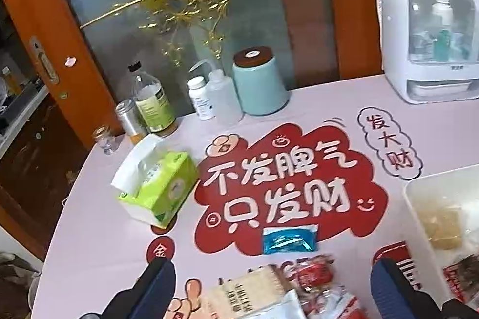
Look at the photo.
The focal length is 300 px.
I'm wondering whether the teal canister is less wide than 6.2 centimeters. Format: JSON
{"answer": false}

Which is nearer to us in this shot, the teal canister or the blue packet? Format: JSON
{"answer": "blue packet"}

